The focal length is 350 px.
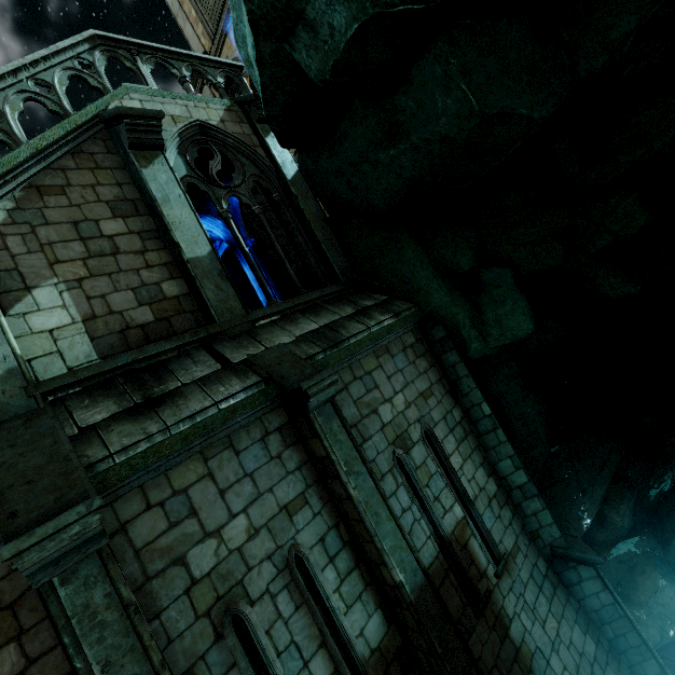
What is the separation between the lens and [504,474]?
7.67 metres

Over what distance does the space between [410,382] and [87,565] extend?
5.67 metres

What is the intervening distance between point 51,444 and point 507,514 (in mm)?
8131

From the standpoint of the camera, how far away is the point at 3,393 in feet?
13.3

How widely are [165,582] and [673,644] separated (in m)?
17.3

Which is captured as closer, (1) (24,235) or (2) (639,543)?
(1) (24,235)

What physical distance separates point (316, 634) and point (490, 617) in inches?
142

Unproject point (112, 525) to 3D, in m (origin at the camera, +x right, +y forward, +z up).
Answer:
(-2.44, 3.73, -2.05)

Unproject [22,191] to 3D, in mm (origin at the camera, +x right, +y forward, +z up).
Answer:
(-4866, 5312, 2250)

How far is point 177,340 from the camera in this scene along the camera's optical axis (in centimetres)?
538

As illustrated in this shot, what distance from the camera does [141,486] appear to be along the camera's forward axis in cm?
399

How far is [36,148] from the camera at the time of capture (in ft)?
17.9

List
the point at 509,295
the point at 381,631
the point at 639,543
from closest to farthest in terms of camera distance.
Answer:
the point at 381,631, the point at 509,295, the point at 639,543

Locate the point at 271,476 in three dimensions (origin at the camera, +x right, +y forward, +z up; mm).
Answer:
(-932, 4880, -1969)

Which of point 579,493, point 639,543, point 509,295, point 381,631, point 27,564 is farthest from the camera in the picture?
point 639,543

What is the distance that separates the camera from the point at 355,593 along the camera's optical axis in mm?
4957

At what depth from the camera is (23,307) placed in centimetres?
480

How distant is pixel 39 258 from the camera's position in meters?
5.12

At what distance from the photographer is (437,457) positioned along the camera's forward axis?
7.05 meters

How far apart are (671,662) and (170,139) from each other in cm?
2094

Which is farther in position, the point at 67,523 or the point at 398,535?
the point at 398,535

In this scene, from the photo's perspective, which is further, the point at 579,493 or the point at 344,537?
the point at 579,493

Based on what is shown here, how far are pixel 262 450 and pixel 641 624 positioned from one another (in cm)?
1529
